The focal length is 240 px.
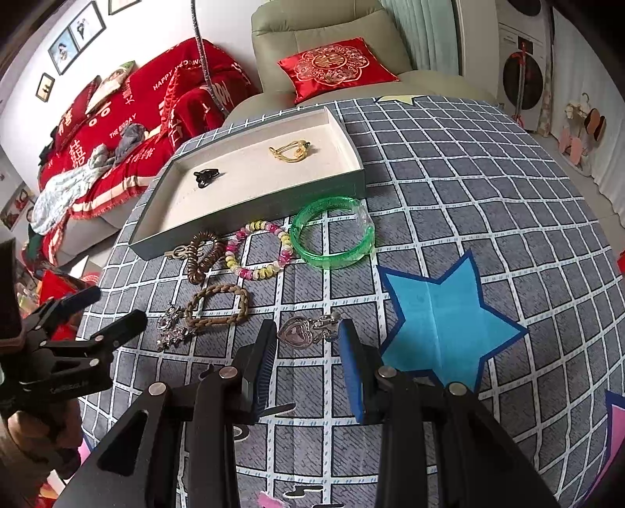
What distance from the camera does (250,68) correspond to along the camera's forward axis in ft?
3.800

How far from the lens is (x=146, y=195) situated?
37.0 cm

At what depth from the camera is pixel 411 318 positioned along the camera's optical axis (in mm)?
156

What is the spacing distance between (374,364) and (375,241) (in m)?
0.138

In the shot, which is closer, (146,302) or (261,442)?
(261,442)

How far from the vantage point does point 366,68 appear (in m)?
0.671

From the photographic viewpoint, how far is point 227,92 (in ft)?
3.153

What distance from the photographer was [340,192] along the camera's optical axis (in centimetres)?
22.0

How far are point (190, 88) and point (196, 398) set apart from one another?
4.080 ft

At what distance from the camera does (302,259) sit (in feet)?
0.678

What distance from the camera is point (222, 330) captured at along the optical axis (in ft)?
0.615

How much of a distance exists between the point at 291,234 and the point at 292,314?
0.238 ft

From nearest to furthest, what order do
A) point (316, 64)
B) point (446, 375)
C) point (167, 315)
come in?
point (446, 375) < point (167, 315) < point (316, 64)

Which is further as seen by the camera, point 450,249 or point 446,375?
point 450,249

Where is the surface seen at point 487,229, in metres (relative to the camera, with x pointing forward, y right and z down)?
(0.175, 0.169, -0.035)

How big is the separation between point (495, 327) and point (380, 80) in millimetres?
919

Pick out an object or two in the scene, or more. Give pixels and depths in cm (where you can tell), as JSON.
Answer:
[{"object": "blue star", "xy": [441, 317], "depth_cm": 15.0}, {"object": "silver heart pendant", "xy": [302, 332], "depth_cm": 17.1}, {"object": "red-covered sofa", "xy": [116, 129]}, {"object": "red cushion", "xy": [332, 66], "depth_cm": 68.9}]

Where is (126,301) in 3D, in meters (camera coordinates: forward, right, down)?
(0.241, -0.227, 0.044)
